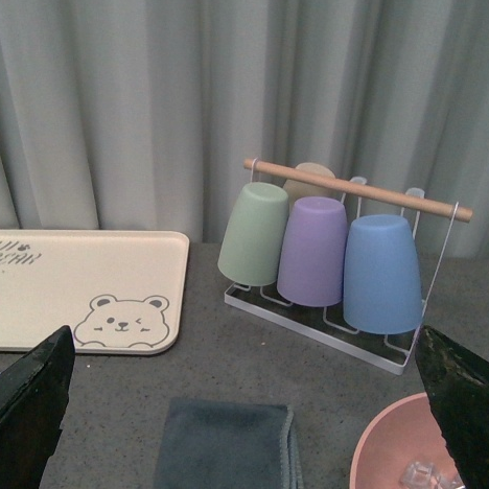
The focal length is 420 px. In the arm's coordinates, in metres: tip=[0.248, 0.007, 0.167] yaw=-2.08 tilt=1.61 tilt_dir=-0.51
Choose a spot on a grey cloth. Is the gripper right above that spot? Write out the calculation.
Grey cloth: pixel (217, 444)
Spot straight below the gripper: below the picture
Gap right in the picture ≈ -0.002 m
Gap up in the picture ≈ 0.163 m
Picture right, in the arm's axes = (cos(yaw), sin(yaw)) = (cos(-2.08), sin(-2.08)) = (-0.487, -0.873)
Picture up, in the arm's axes = (-sin(yaw), cos(yaw)) = (0.873, -0.487)
Move = gap right · picture right + gap up · picture up = -0.002 · (-0.487, -0.873) + 0.163 · (0.873, -0.487) = (0.143, -0.078) m
Goal = tip + move = (0.248, 0.007) + (0.143, -0.078) = (0.391, -0.071) m
Distance to move = √(0.143² + (-0.078)²) = 0.163 m
Lined up (within 0.02 m)? 0.163 ≥ 0.02, so no
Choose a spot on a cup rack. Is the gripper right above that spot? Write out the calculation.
Cup rack: pixel (324, 326)
Spot straight below the gripper: below the picture
Gap right in the picture ≈ 0.128 m
Gap up in the picture ≈ 0.313 m
Picture right, in the arm's axes = (cos(yaw), sin(yaw)) = (cos(-2.08), sin(-2.08)) = (-0.487, -0.873)
Picture up, in the arm's axes = (-sin(yaw), cos(yaw)) = (0.873, -0.487)
Move = gap right · picture right + gap up · picture up = 0.128 · (-0.487, -0.873) + 0.313 · (0.873, -0.487) = (0.211, -0.264) m
Goal = tip + move = (0.248, 0.007) + (0.211, -0.264) = (0.459, -0.257) m
Distance to move = √(0.211² + (-0.264)²) = 0.338 m
Lined up (within 0.02 m)? 0.338 ≥ 0.02, so no
